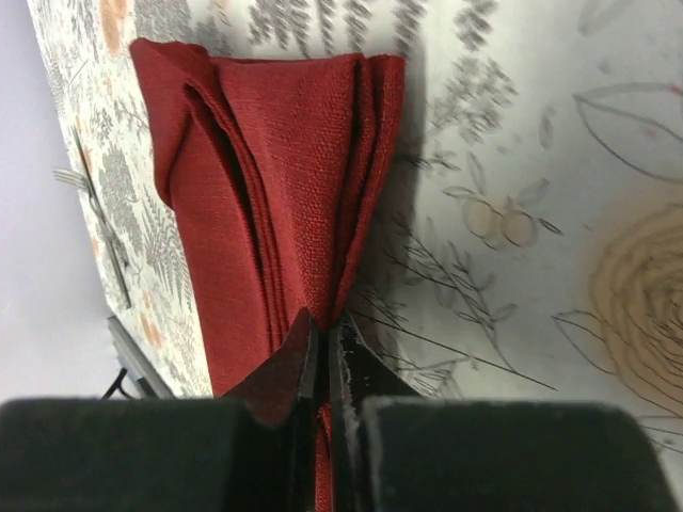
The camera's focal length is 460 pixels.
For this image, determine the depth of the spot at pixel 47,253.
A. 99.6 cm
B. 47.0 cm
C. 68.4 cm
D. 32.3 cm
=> C. 68.4 cm
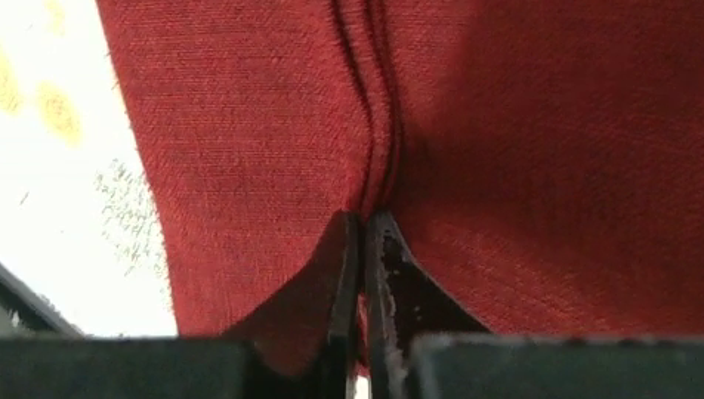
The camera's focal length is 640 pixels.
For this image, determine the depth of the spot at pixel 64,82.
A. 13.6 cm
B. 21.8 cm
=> B. 21.8 cm
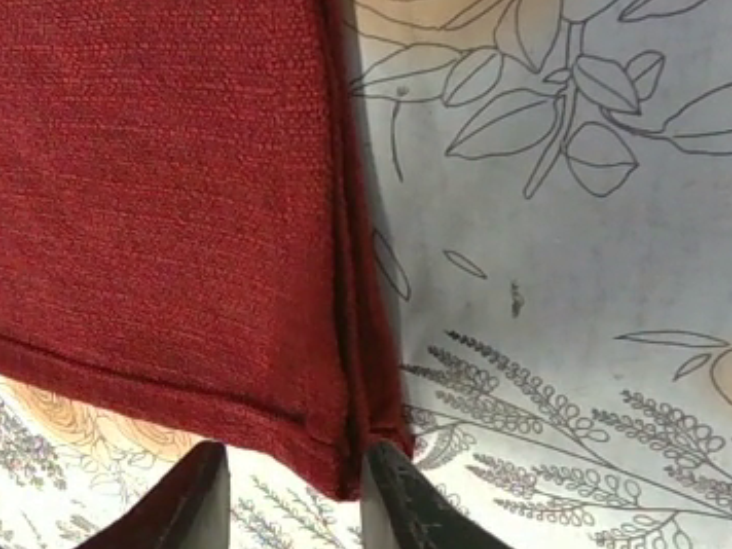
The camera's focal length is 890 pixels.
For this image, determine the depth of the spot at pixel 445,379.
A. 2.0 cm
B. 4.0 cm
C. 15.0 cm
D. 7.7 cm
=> C. 15.0 cm
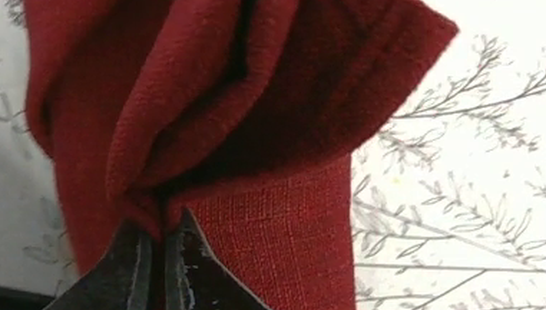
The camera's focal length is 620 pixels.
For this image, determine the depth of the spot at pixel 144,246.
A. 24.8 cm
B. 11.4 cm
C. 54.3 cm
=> B. 11.4 cm
